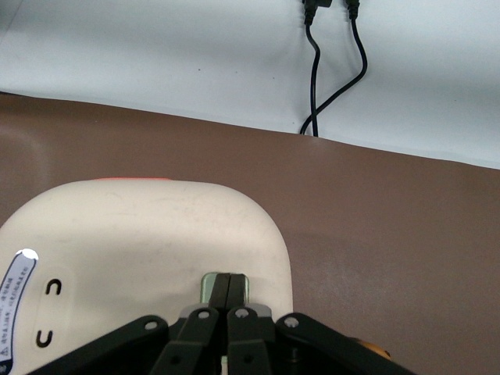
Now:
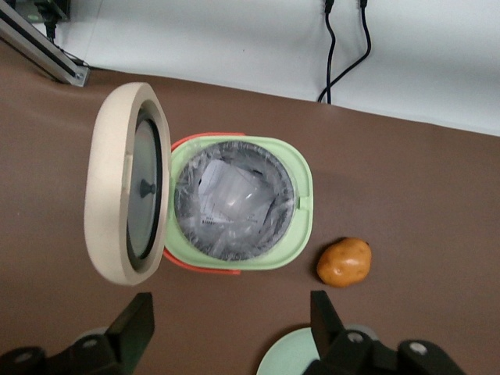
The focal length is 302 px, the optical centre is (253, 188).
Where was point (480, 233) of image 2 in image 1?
out of view
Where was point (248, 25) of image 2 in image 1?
[206, 39]
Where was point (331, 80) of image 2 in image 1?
[317, 107]
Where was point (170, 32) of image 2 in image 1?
[103, 47]
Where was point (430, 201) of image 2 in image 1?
[472, 275]
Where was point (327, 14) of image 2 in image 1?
[308, 26]
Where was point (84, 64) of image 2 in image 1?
out of view
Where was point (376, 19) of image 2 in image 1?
[370, 33]
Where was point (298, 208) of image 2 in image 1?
hidden
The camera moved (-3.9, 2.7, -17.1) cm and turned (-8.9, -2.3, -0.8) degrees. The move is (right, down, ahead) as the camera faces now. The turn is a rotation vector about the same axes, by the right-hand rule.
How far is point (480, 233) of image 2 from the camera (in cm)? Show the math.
Match in image 1: out of view, so can't triangulate
Estimated depth ≈ 51.6 cm
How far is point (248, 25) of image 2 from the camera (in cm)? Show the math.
Match in image 1: (206, 39)
Lens distortion: small
Without the rotation = (206, 39) rotated by (8.9, 2.3, 0.8) degrees = (217, -24)
Parallax in y = -24 - 25 = -49 px
Pixels from centre = -24 - 188 = -212 px
Depth = (focal length × move down - pixels from centre × move ahead) / parallax = (302 × 2.7 - (-212) × (-17.1)) / (-49) = (815.4 - 3625.2) / (-49) = -2809.8 / (-49) = 57.3 cm
